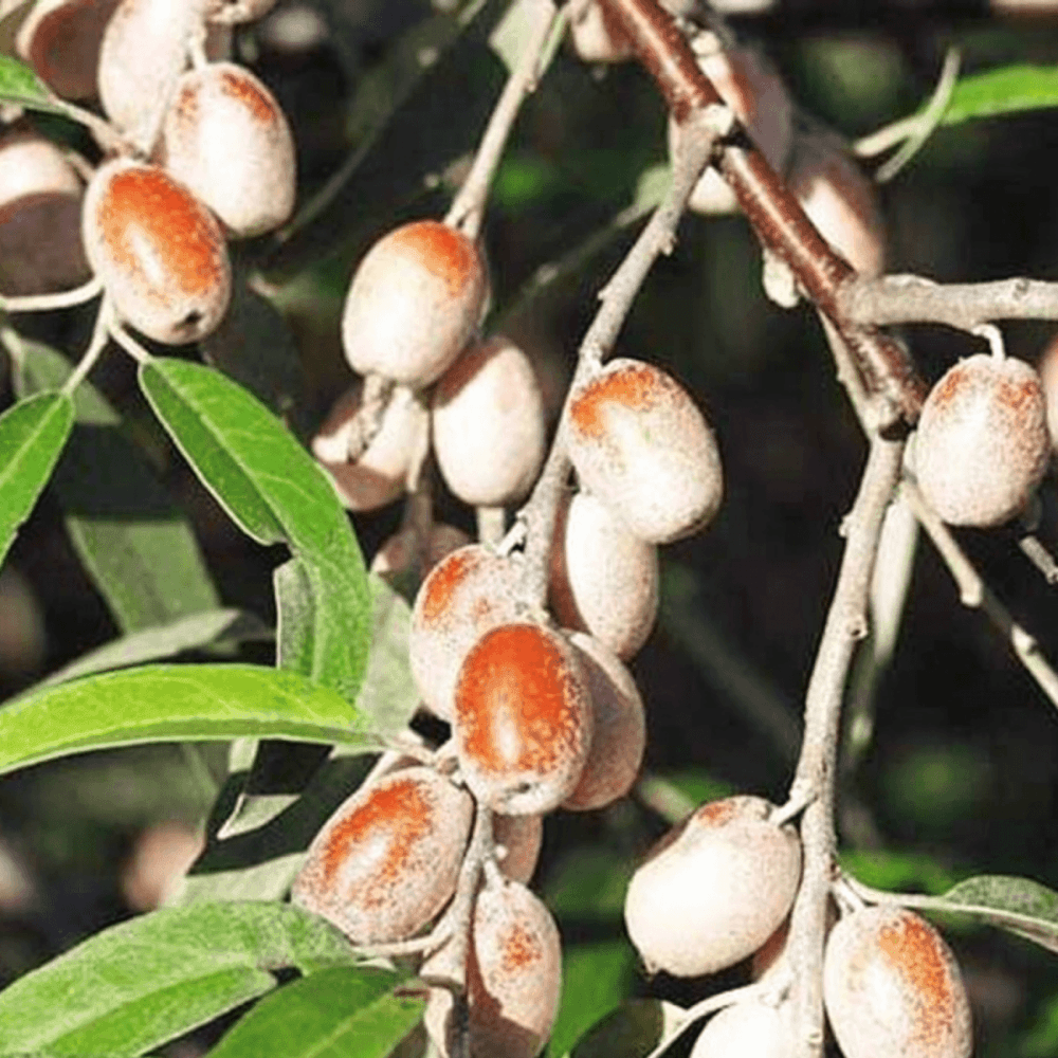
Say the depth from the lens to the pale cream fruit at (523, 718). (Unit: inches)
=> 16.9 in.
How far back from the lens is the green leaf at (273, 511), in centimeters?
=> 47.6 cm.
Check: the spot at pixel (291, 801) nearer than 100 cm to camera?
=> Yes.
